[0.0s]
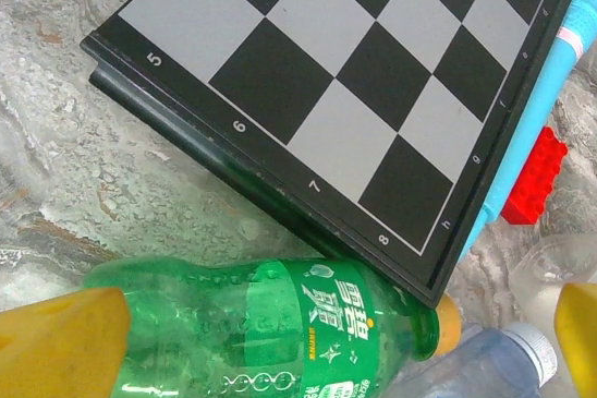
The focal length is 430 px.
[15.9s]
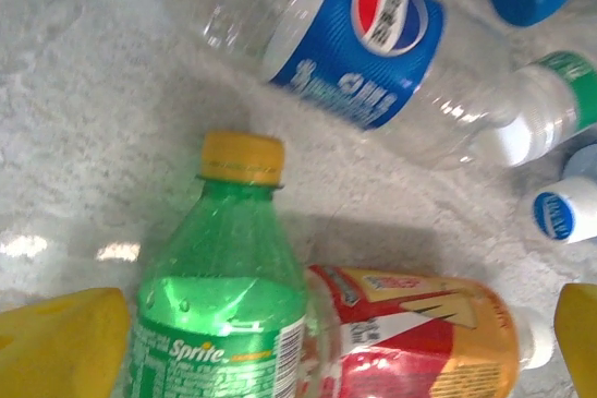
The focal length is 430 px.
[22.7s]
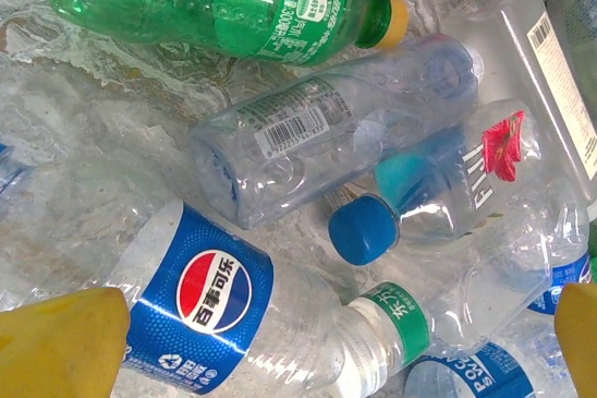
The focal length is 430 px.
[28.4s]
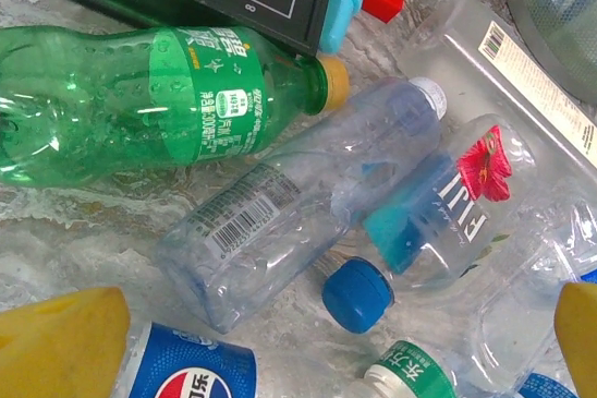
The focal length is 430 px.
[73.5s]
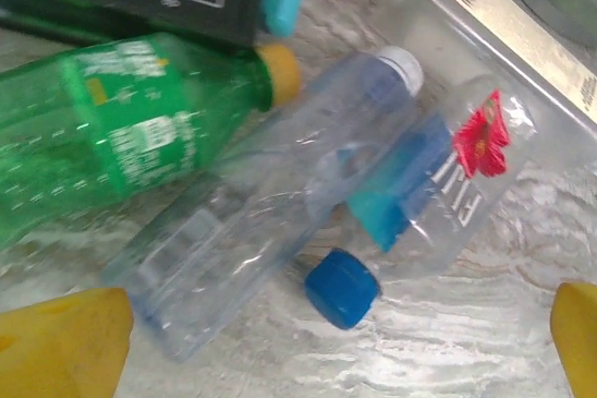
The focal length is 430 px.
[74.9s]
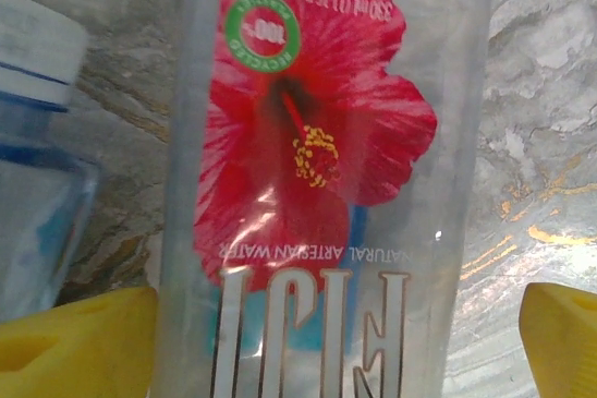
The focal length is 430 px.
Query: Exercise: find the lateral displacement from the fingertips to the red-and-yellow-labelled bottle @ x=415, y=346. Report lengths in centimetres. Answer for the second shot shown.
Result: Right by 3 cm
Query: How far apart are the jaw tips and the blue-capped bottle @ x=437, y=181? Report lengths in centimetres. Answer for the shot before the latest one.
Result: Around 12 cm
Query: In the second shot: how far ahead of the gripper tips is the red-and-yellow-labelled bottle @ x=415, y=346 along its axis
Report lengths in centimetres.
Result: Around 4 cm
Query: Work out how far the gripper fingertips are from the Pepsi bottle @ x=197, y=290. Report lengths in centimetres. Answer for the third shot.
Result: Around 6 cm
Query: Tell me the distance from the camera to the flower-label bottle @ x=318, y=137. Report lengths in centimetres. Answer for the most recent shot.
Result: Around 7 cm
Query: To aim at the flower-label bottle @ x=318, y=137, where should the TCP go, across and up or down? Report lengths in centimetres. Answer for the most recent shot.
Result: Left by 0 cm, then up by 4 cm
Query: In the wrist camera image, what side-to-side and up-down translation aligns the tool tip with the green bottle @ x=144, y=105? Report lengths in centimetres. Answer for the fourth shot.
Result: Left by 7 cm, then up by 2 cm
